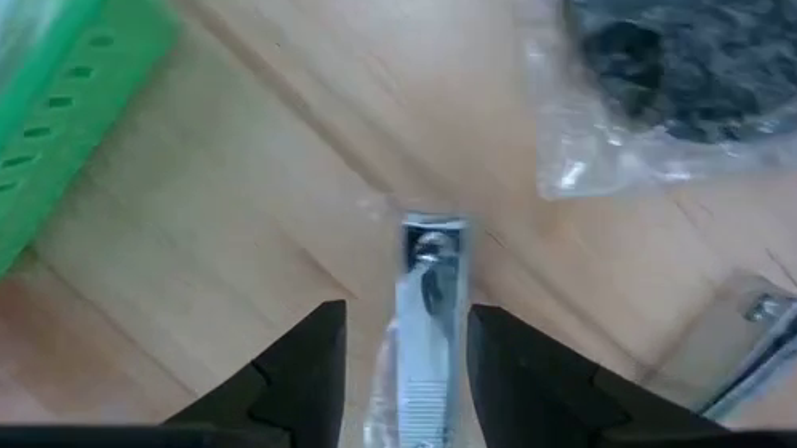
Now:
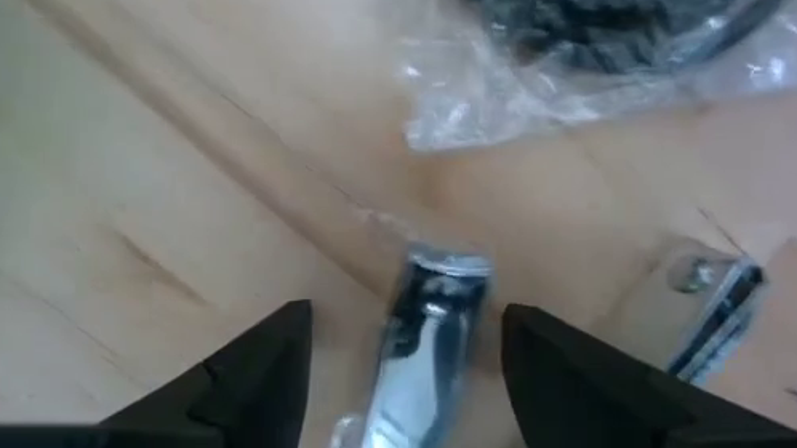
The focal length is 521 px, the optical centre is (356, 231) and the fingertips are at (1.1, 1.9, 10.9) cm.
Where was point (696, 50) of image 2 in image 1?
[776, 130]
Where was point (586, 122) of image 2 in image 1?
[681, 180]
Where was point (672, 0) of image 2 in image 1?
[760, 91]
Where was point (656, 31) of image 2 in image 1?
[745, 113]
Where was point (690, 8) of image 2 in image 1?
[773, 98]
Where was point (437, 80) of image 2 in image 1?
[564, 141]
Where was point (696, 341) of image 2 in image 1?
[759, 359]
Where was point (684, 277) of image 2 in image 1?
[750, 308]
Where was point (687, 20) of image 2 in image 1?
[770, 106]
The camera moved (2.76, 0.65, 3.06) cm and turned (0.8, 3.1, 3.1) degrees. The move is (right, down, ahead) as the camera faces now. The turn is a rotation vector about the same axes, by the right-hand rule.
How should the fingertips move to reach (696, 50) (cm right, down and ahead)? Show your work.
Match in image 1: (776, 130)
Lens distortion: small
With the camera's turn undone = (776, 130) rotated by (-0.8, -3.1, -3.1) degrees = (725, 121)
Disparity in y = 121 - 50 = 71 px
Pixels from centre = 121 - 231 = -110 px
Depth = (focal length · move down - pixels from centre · move ahead) / disparity = (521 · 0.65 - (-110) · 3.06) / 71 = (338.65 - (-336.6)) / 71 = 675.25 / 71 = 9.5 cm
Right of the camera = (x - centre x) · depth / focal length = (696 - 356) · 9.5 / 521 = 6.2 cm
Down from the camera = (y - centre y) · depth / focal length = (50 - 231) · 9.5 / 521 = -3.3 cm
From the fingertips = (right, down, depth) - fingertips = (6.2, -3.3, 9.5) - (1.1, 1.9, 10.9) = (5.1, -5.2, -1.4) cm
Between the fingers? no
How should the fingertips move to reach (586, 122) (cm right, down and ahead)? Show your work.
Match in image 1: (681, 180)
Lens distortion: small
With the camera's turn undone = (681, 180) rotated by (-0.8, -3.1, -3.1) degrees = (640, 173)
Disparity in x = 640 - 586 = 54 px
Pixels from centre = 640 - 356 = 284 px
Depth = (focal length · move right - pixels from centre · move ahead) / disparity = (521 · 2.76 - 284 · 3.06) / 54 = (1437.96 - 869.04) / 54 = 568.92 / 54 = 10.5 cm
Right of the camera = (x - centre x) · depth / focal length = (586 - 356) · 10.5 / 521 = 4.6 cm
Down from the camera = (y - centre y) · depth / focal length = (122 - 231) · 10.5 / 521 = -2.2 cm
From the fingertips = (right, down, depth) - fingertips = (4.6, -2.2, 10.5) - (1.1, 1.9, 10.9) = (3.5, -4.1, -0.4) cm
Between the fingers? no
